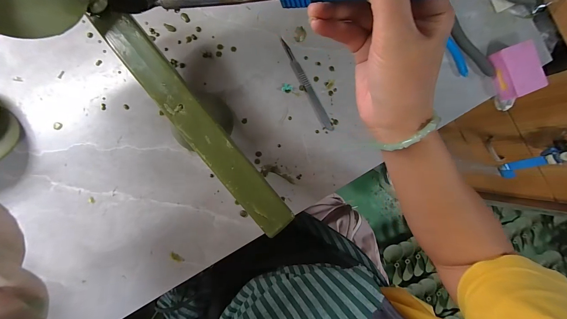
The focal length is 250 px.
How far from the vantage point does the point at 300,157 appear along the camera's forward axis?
346 millimetres

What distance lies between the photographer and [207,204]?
328 millimetres

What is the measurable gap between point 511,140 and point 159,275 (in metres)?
0.821

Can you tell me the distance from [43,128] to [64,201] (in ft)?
0.314

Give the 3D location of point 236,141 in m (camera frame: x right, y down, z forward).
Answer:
(-0.063, -0.024, 0.335)

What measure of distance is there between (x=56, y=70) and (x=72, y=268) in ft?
0.822

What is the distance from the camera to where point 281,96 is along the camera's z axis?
346 mm

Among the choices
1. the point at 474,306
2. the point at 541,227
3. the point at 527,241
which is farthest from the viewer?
the point at 541,227

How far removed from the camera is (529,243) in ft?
3.613

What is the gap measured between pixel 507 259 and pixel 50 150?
20.84 inches

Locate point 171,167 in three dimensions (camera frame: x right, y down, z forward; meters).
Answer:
(-0.148, 0.010, 0.327)

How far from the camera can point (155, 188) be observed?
0.325 metres

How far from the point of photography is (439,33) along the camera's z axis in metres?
0.168

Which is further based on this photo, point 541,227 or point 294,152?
point 541,227

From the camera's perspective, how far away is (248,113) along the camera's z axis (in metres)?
0.340

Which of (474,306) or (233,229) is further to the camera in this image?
(233,229)

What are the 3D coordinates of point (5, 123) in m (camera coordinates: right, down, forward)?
(-0.332, -0.044, 0.297)

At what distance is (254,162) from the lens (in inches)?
13.30

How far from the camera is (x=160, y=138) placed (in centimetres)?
32.4

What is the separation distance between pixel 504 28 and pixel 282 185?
0.436 metres

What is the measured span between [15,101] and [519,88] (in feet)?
2.232

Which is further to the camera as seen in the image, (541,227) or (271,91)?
(541,227)

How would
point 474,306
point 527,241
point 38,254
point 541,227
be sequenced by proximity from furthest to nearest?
point 541,227, point 527,241, point 38,254, point 474,306
